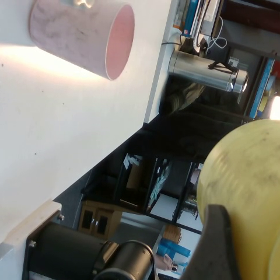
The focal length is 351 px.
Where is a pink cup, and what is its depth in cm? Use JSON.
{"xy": [85, 31], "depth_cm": 31.6}
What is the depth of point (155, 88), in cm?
91.8
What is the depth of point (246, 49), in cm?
227.9
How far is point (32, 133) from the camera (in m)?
0.388
